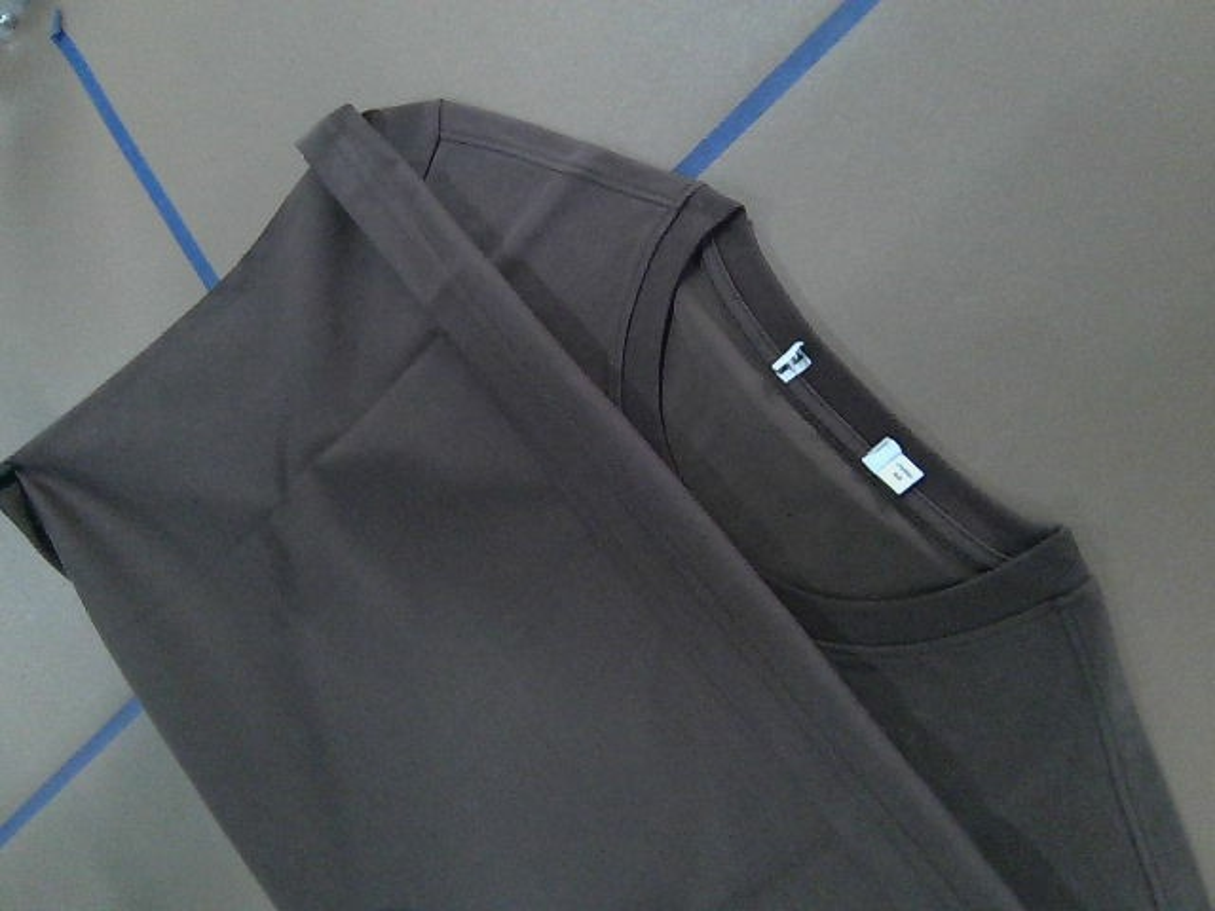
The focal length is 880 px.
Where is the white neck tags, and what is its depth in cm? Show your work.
Pixel: (883, 465)
Edges: (873, 448), (912, 487)
Size in pixels = sqrt((912 - 873)^2 + (487 - 448)^2) = 55 px
True size ≈ 1.9 cm
Depth = focal length * true size / size in pixels = 880 * 1.9 / 55 = 30.4 cm
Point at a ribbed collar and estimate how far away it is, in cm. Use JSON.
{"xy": [720, 245], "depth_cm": 34.2}
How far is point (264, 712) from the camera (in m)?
0.432
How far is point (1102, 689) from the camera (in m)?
0.289
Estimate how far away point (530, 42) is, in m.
0.379
